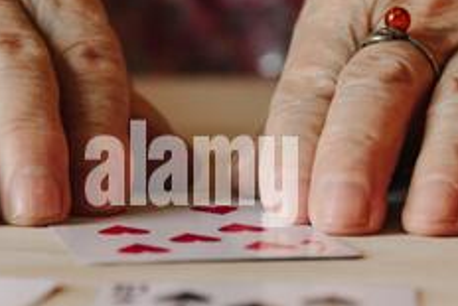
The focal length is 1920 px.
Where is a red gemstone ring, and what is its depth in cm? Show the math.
Pixel: (399, 34)
Endpoints: (383, 22), (439, 70)
Apparent size = √((439 − 383)² + (70 − 22)²) = 74 px
True size ≈ 2.0 cm
Depth = focal length × true size ÷ apparent size = 1920 × 2.0 ÷ 74 = 51.9 cm
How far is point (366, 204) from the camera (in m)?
0.48
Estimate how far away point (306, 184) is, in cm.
49.6
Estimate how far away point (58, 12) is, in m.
0.54
